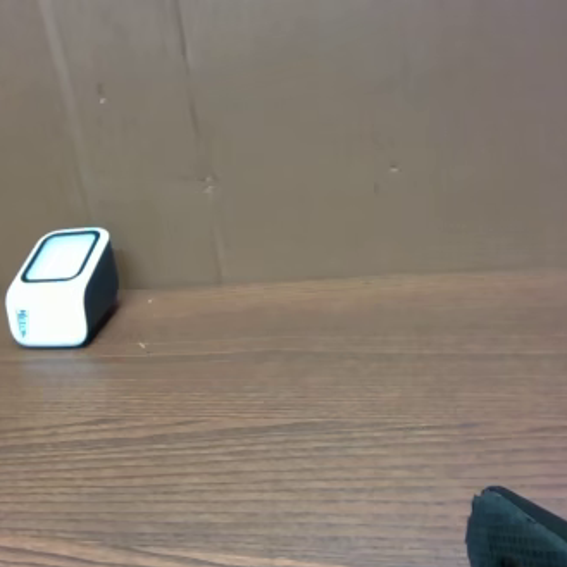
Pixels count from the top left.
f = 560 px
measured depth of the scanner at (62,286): 55.7 centimeters
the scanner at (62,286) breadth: 11.6 centimeters
